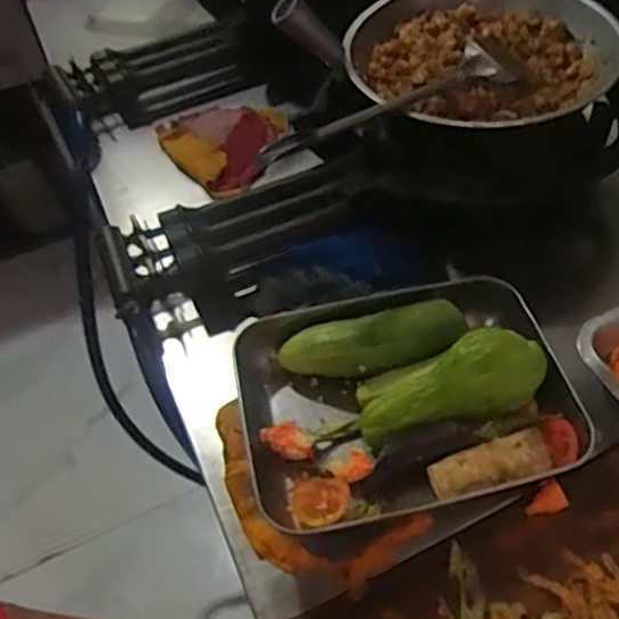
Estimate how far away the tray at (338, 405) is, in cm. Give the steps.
Endpoints: (251, 483), (590, 414)
Physical size ≈ 27.2 cm
Size in the image = √((590 - 251)² + (483 - 414)²) = 346 px
Focal length ≈ 710 px
Distance = focal length · physical size / size in the image = 710 · 27.2 / 346 = 55.8 cm
